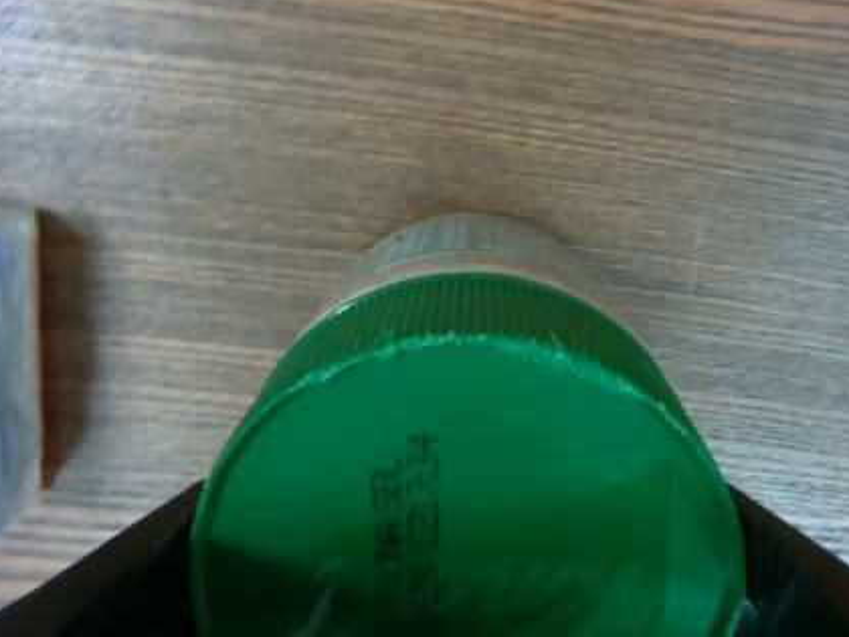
How much should the hand move up or down, in its own frame, to line up with the green lid? Estimate: 0.02 m up.
